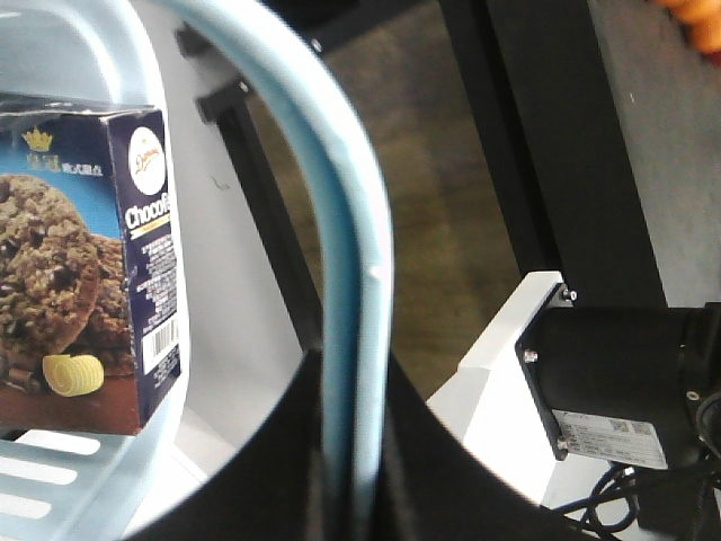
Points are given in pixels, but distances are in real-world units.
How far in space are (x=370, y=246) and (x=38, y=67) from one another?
20.0 cm

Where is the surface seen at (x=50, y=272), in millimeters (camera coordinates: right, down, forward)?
(-110, 10, 210)

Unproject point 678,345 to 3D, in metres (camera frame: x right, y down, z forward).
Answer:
(0.171, 0.051, 0.290)

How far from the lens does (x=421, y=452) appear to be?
3.30 inches

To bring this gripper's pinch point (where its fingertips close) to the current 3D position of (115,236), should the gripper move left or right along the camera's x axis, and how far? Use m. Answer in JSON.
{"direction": "left", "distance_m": 0.083}

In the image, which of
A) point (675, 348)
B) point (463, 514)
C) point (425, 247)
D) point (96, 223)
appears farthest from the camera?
point (425, 247)

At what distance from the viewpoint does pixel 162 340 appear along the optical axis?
236 millimetres

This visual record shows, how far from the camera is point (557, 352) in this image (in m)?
0.318

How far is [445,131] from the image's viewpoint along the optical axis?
89.7 centimetres

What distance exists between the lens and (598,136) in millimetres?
655

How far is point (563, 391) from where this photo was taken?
0.316 metres

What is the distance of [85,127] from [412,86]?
2.400 ft

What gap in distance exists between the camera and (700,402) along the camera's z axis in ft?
0.919

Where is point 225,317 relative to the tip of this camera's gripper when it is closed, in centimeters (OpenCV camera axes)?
(-28.7, 13.8, 120.6)

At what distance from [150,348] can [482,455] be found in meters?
0.177

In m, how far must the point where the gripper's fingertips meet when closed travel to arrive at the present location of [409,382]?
0.016

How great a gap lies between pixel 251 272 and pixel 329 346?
1.301 metres

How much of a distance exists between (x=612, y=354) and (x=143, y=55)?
283 mm

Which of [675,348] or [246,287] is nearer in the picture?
[675,348]

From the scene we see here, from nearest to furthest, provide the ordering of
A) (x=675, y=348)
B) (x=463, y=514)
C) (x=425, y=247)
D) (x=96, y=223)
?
1. (x=463, y=514)
2. (x=96, y=223)
3. (x=675, y=348)
4. (x=425, y=247)

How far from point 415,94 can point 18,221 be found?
2.414ft

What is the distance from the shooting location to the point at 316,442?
0.301 feet

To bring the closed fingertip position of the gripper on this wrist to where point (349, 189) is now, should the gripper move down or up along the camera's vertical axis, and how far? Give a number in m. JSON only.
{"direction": "up", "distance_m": 0.038}

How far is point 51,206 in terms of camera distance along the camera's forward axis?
20.5 cm

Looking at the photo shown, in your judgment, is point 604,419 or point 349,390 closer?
point 349,390

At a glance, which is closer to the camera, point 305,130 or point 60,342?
point 305,130

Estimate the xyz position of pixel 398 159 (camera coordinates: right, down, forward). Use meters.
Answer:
(0.090, -0.152, 0.970)
